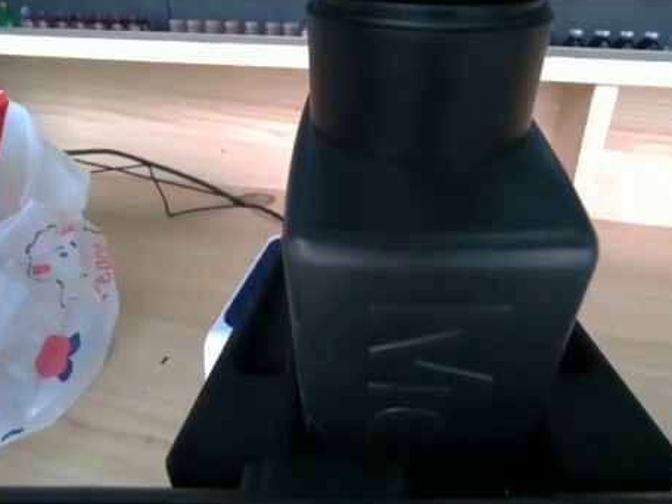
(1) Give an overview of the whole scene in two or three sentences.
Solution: A large matte black bottle with raised markings fills the middle of the view, with a black structure around its base. Behind it is a light wooden surface with thin black cables and a partly hidden white and blue object, and a white plastic bag with a cartoon face and red and blue prints sits on the left. Rows of small bottles or similar items line a ledge along the top.
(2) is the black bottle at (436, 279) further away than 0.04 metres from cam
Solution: Yes.
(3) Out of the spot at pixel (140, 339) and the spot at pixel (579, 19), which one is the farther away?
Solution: The spot at pixel (579, 19).
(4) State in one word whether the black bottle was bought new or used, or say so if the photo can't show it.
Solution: Unknown
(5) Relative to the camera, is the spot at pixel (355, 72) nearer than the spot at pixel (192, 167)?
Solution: Yes.
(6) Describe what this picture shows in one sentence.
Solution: A square-bodied black bottle with a round neck is seen up close above a light wooden surface, with a white printed plastic bag to the left.
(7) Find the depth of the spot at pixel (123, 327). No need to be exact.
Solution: 0.36 metres.
